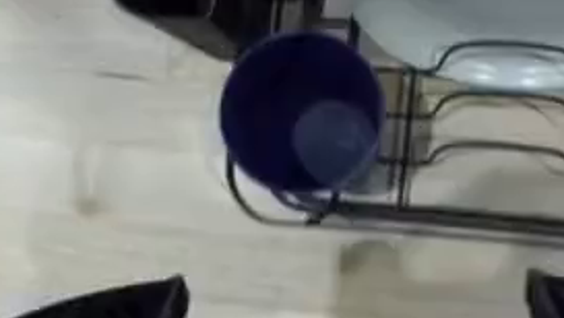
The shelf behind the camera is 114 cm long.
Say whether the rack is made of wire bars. Yes, the rack is made of wire bars.
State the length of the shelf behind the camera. The shelf behind the camera is 114 cm long.
How far off is point [11, 168] from point [552, 242]? A rough figure will do. 34 cm.
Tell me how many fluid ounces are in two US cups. There are 16 US fluid ounces in two US cups.
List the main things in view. cup, wire rack, plate, light tabletop, gripper fingers
Measure the dark blue cup at [302, 116] to point [346, 296], straight line. A rough figure will do. 11 cm.
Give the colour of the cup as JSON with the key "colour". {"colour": "dark blue"}
